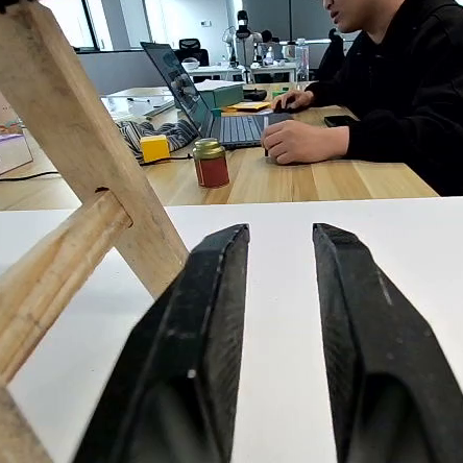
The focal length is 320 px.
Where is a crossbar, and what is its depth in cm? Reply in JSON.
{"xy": [50, 274], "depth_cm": 11.9}
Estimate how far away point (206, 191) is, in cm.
52.1
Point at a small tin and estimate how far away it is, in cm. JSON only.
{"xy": [212, 163], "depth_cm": 51.1}
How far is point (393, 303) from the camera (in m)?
0.062
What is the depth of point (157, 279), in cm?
18.5
